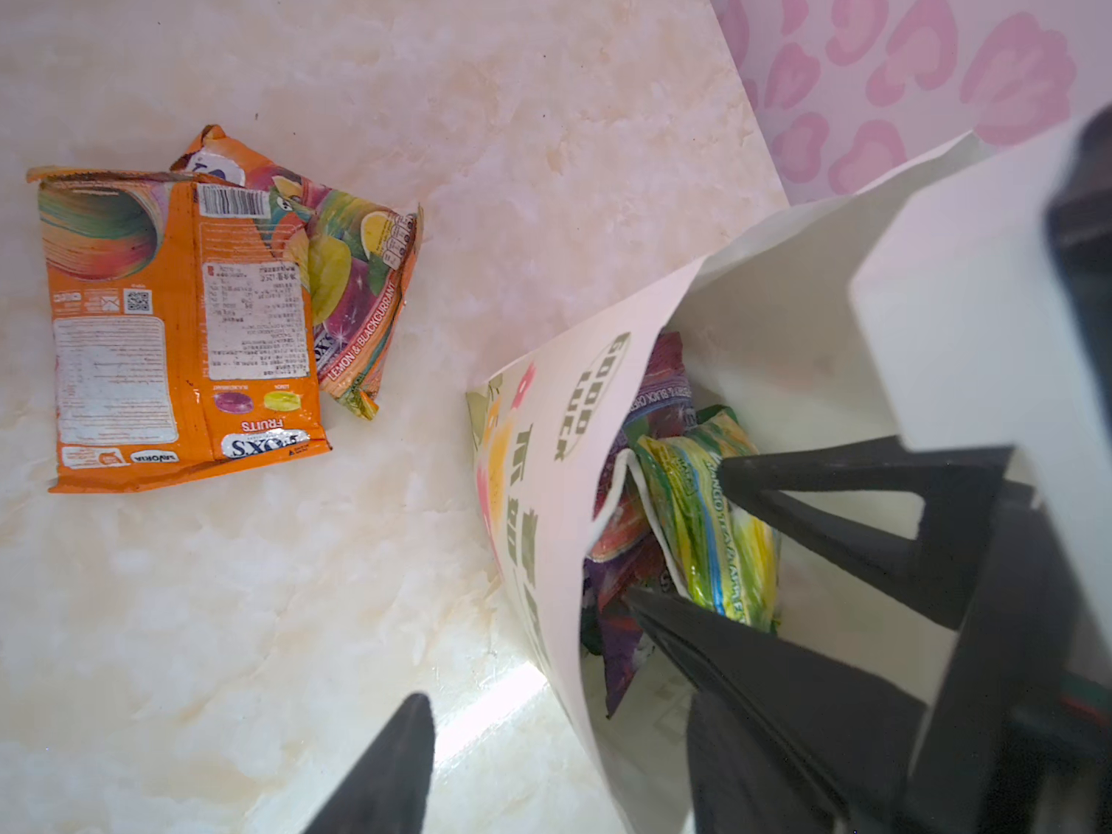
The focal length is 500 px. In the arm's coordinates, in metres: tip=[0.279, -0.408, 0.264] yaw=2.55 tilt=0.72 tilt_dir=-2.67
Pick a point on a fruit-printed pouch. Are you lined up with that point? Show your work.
Fruit-printed pouch: pixel (363, 234)
Spot straight below the gripper: (401, 582)
Error right in the picture: about -0.034 m
Error up in the picture: about 0.196 m
Picture right, in the arm's axes = (cos(yaw), sin(yaw)) = (cos(2.55), sin(2.55)) = (-0.830, 0.558)
Picture up, in the arm's axes = (-sin(yaw), cos(yaw)) = (-0.558, -0.830)
Move = error right * picture right + error up * picture up = -0.034 * (-0.830, 0.558) + 0.196 * (-0.558, -0.830) = (-0.081, -0.182) m
Goal = tip + move = (0.279, -0.408) + (-0.081, -0.182) = (0.198, -0.590) m
Length of the move = sqrt((-0.081)^2 + (-0.182)^2) = 0.199 m
Lined up (within 0.02 m)? 0.199 >= 0.02, so no
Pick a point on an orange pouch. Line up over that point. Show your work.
Orange pouch: pixel (175, 259)
Spot straight below the gripper: (401, 582)
Error right in the picture: about -0.124 m
Error up in the picture: about 0.165 m
Picture right, in the arm's axes = (cos(yaw), sin(yaw)) = (cos(2.55), sin(2.55)) = (-0.830, 0.558)
Picture up, in the arm's axes = (-sin(yaw), cos(yaw)) = (-0.558, -0.830)
Move = error right * picture right + error up * picture up = -0.124 * (-0.830, 0.558) + 0.165 * (-0.558, -0.830) = (0.011, -0.206) m
Goal = tip + move = (0.279, -0.408) + (0.011, -0.206) = (0.290, -0.614) m
Length of the move = sqrt(0.011^2 + (-0.206)^2) = 0.206 m
Lined up to begin with (within 0.02 m)? 0.206 >= 0.02, so no
